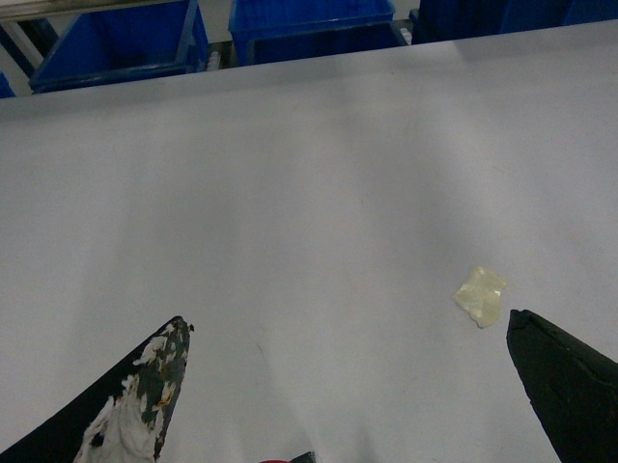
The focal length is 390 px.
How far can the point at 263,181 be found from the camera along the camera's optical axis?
1.014ft

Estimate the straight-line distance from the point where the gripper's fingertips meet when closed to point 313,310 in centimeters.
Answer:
14.7

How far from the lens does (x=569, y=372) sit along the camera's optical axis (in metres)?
0.080

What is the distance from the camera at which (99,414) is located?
0.066 metres

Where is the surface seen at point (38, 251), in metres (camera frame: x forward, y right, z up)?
(0.290, -0.208, -0.006)

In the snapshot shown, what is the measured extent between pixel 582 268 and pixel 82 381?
0.321 m

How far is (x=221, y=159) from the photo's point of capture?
0.326 metres

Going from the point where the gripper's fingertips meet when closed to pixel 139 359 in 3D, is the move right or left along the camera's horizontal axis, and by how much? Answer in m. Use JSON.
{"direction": "left", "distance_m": 0.045}

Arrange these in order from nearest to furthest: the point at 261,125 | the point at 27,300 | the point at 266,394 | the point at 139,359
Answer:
the point at 139,359, the point at 266,394, the point at 27,300, the point at 261,125

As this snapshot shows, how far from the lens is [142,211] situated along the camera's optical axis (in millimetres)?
302

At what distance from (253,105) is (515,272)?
0.862ft

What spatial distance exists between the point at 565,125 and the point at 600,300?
0.165 metres

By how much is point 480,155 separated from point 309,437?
243 mm

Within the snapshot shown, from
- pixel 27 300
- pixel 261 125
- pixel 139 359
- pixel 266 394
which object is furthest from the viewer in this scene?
pixel 261 125

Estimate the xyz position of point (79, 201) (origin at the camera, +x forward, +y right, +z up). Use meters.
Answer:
(0.314, -0.192, 0.035)

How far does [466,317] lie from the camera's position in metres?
0.236

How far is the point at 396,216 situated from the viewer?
0.923 ft

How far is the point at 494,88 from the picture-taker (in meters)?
0.357

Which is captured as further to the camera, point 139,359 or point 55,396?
point 55,396

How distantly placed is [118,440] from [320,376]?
0.163m

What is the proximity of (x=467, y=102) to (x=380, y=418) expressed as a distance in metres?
0.278

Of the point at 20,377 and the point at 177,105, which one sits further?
the point at 177,105

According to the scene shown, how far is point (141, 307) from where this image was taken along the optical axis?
0.843ft

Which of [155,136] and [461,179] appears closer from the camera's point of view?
[461,179]

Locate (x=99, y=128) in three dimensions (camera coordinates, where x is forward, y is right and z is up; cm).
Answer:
(36.1, -20.2, 10.7)

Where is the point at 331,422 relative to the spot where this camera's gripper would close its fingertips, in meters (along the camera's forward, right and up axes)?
(0.110, -0.001, -0.074)

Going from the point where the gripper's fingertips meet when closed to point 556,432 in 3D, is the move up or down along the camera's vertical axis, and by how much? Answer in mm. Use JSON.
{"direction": "down", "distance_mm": 19}
